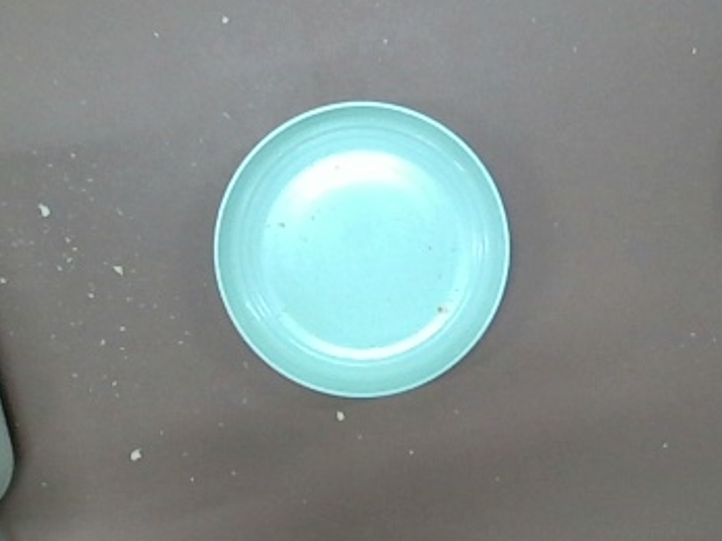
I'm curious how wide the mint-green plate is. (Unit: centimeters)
19.8 centimetres
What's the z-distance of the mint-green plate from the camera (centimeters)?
55.7 centimetres
